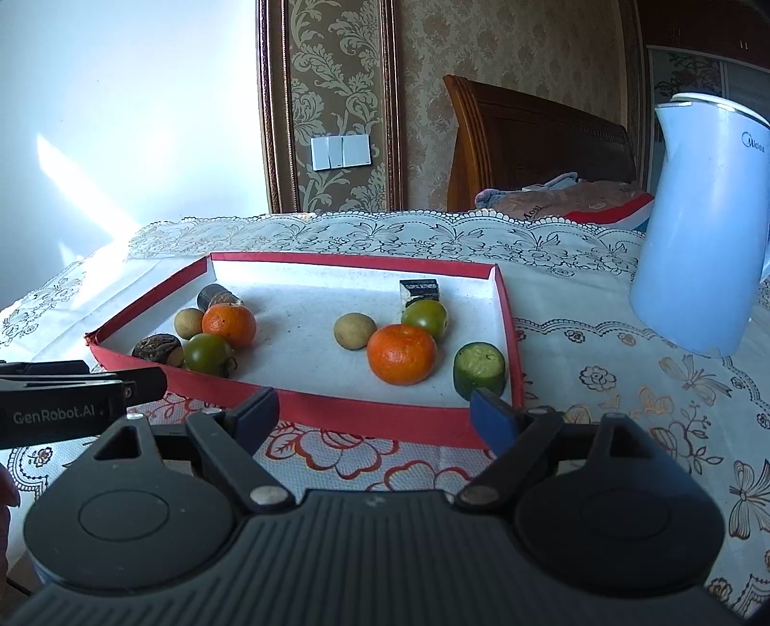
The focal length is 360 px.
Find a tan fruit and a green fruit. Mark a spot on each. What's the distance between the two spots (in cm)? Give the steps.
Tan fruit: at (355, 332), depth: about 25.2 cm
Green fruit: at (425, 319), depth: about 25.2 cm
Gap in the image plane: about 5.0 cm
Depth gap = 25.2 - 25.2 = 0.0 cm
Straight-line distance = sqrt(gap in the image plane^2 + depth gap^2) = sqrt(5.0^2 + 0.0^2) = 5.0 cm
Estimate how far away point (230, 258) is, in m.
0.37
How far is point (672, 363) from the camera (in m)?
0.21
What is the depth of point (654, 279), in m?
0.26
